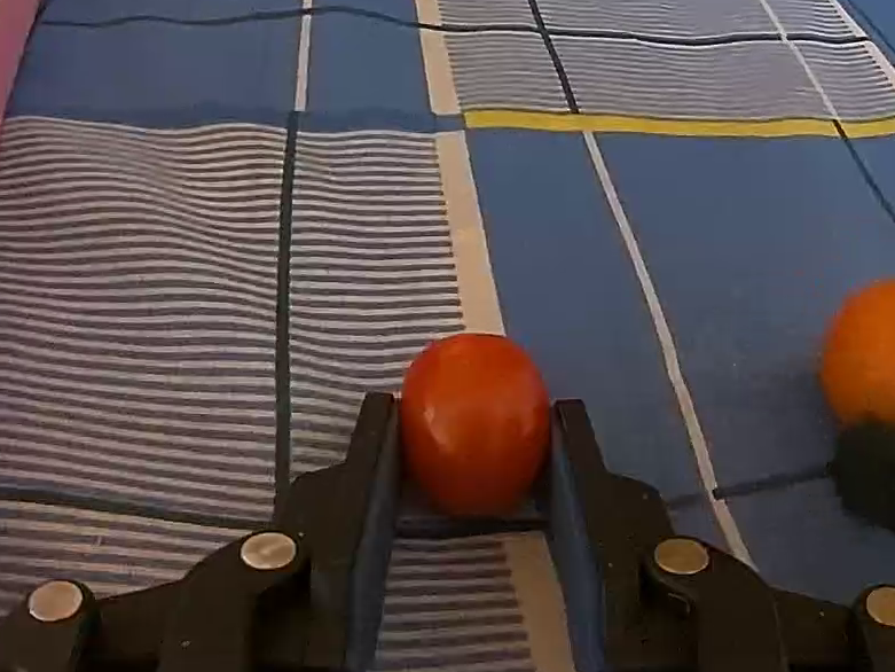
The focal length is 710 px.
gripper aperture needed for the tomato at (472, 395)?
2.3 centimetres.
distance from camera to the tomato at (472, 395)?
10.7 centimetres.
